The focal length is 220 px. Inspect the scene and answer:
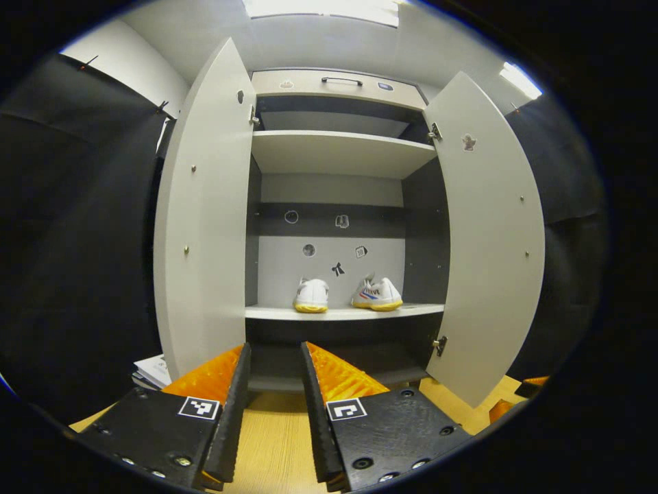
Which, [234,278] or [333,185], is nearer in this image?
[234,278]

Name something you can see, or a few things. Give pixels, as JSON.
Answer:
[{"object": "white painted wall", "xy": [135, 65]}]

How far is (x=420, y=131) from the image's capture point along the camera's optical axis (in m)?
0.49

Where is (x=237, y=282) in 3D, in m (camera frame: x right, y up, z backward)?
(-0.149, -0.067, -0.333)

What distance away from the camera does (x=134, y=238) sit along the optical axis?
0.55 m

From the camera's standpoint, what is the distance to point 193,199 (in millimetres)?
181

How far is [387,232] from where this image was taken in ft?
2.18

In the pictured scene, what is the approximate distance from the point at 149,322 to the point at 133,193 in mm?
576

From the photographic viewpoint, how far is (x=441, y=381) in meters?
0.36

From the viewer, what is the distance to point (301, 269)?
2.083 feet

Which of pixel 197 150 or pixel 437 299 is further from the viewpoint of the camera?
pixel 437 299

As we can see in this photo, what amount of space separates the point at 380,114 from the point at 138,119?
0.89m

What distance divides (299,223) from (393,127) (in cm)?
46.5

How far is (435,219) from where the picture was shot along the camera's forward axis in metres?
0.50

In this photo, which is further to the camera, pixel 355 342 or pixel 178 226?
pixel 355 342

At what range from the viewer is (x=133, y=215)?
0.54 m

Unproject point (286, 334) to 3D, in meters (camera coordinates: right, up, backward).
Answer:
(-0.116, -0.297, -0.599)

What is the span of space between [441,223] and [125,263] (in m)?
0.97
